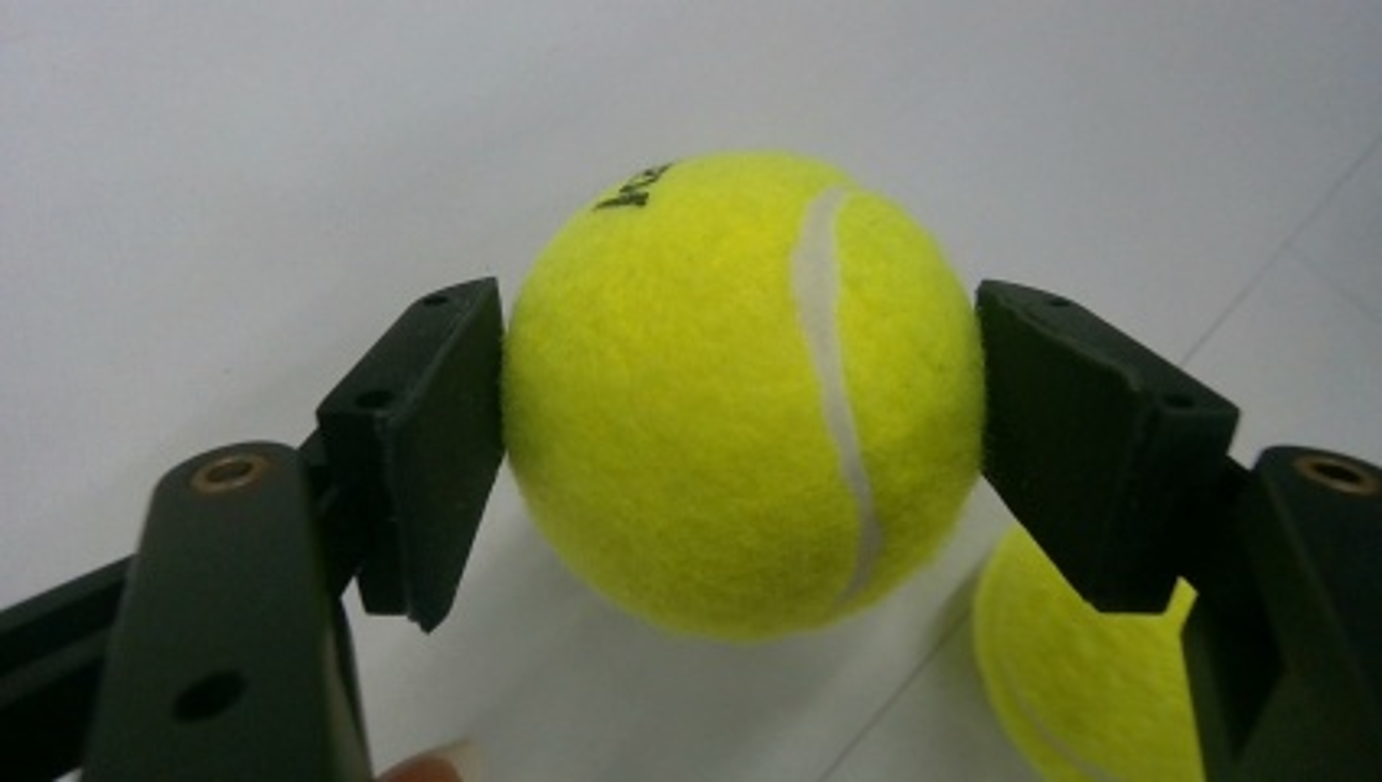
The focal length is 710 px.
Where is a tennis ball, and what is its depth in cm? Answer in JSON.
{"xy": [744, 366], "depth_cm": 6.5}
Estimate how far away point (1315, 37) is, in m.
0.240
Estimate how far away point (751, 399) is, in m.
0.065
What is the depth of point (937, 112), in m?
0.204
